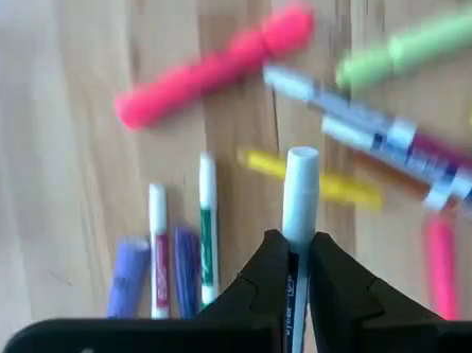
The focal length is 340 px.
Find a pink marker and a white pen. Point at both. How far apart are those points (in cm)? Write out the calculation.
Pink marker: pixel (281, 35), depth ≈ 18.4 cm
White pen: pixel (156, 189), depth ≈ 20.9 cm
Gap in the image plane ≈ 11.2 cm
Depth gap = 20.9 − 18.4 = 2.5 cm
Straight-line distance = √(gap in the image plane² + depth gap²) = √(11.2² + 2.5²) = 11.5 cm
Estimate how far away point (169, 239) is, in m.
0.22
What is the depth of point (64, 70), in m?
0.21
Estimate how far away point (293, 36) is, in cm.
18.4
